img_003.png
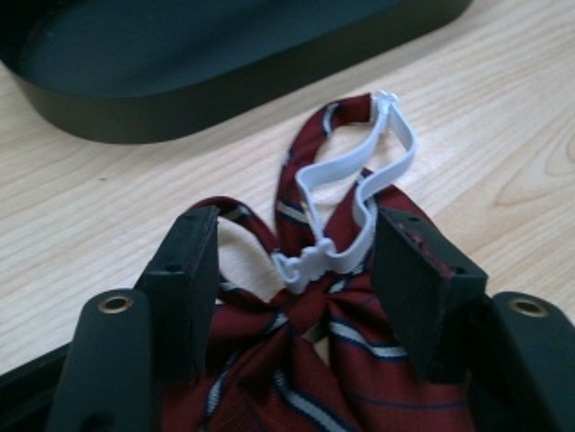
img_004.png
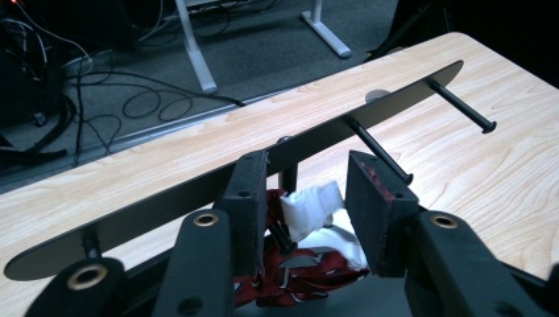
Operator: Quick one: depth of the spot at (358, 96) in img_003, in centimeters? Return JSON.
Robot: {"value_cm": 19.2}
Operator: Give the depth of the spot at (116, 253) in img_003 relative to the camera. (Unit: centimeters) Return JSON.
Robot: {"value_cm": 15.5}
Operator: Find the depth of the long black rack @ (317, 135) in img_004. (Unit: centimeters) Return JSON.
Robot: {"value_cm": 14.1}
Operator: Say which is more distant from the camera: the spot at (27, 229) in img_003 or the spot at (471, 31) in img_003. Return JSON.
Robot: {"value": "spot at (471, 31) in img_003"}
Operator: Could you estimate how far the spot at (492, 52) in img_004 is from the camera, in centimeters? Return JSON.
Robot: {"value_cm": 48.9}
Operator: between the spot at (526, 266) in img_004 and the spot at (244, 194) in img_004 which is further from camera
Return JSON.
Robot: {"value": "spot at (526, 266) in img_004"}
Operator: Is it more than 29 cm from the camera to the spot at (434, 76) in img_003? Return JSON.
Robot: {"value": false}
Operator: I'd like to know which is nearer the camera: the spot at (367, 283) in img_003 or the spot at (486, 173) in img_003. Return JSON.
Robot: {"value": "spot at (367, 283) in img_003"}
